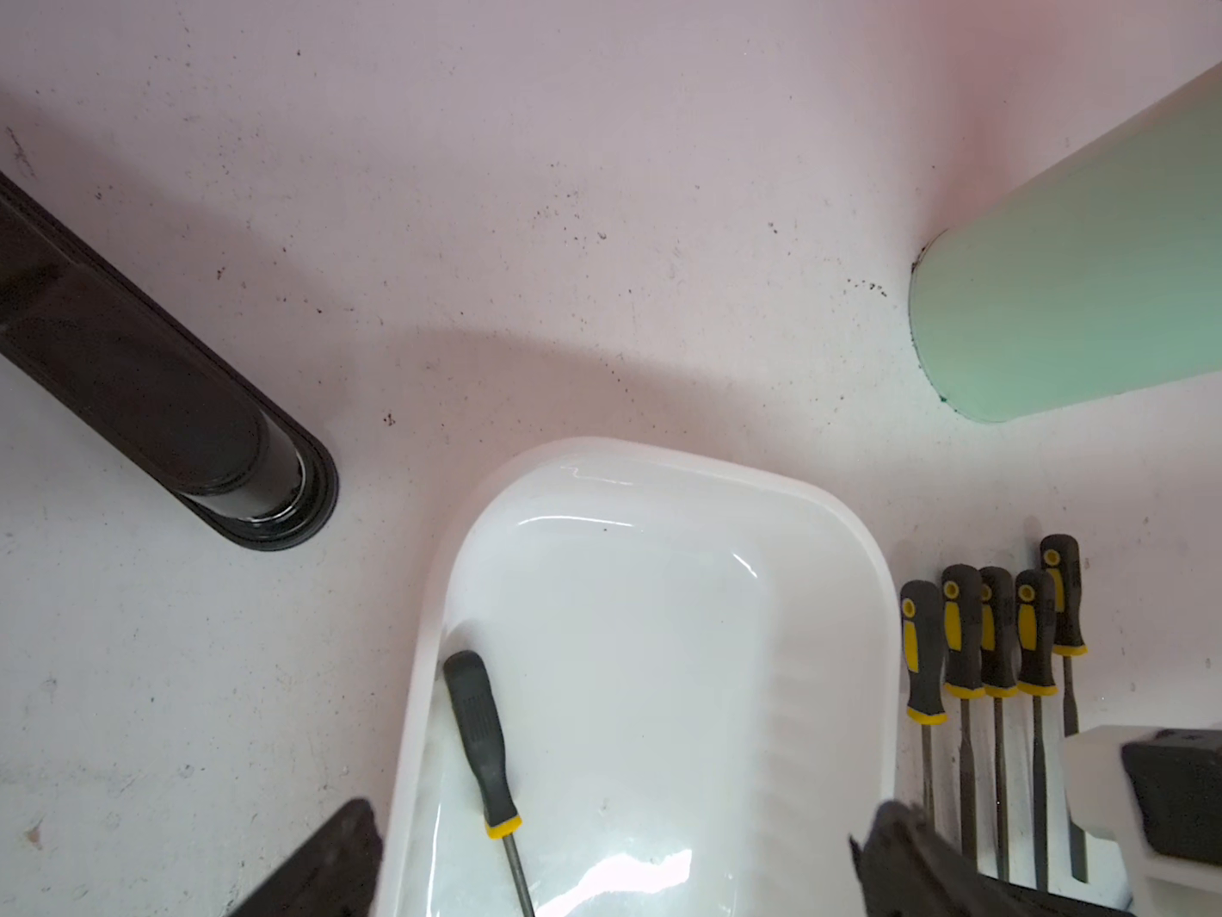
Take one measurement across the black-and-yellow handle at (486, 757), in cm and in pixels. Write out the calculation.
Actual size: about 6.4 cm
Endpoints: (459, 652), (507, 834)
Size in the image = sqrt((507 - 459)^2 + (834 - 652)^2) = 188 px
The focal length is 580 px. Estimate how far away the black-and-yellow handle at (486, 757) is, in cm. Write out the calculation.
Distance = focal length * actual size / size in the image = 580 * 6.4 / 188 = 19.7 cm
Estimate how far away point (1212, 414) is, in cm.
39.6
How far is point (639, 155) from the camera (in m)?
0.262
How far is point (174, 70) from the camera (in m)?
0.202
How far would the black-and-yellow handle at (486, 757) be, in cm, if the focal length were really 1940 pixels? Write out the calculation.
Distance = focal length * actual size / size in the image = 1940 * 6.4 / 188 = 66.0 cm
